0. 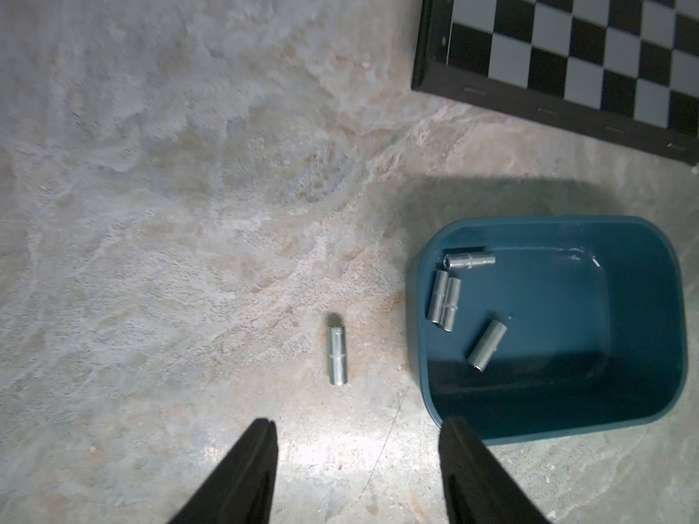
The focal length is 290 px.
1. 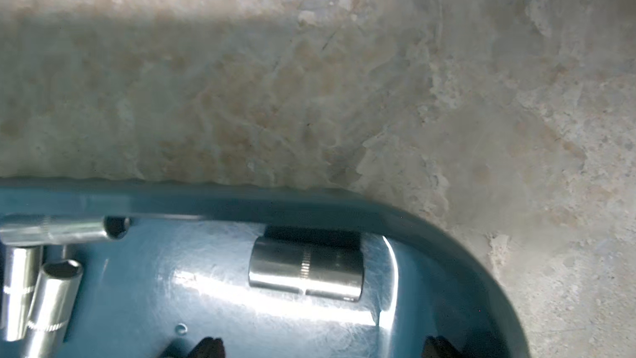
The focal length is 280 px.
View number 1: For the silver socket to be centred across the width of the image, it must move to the right.
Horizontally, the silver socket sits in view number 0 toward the right.
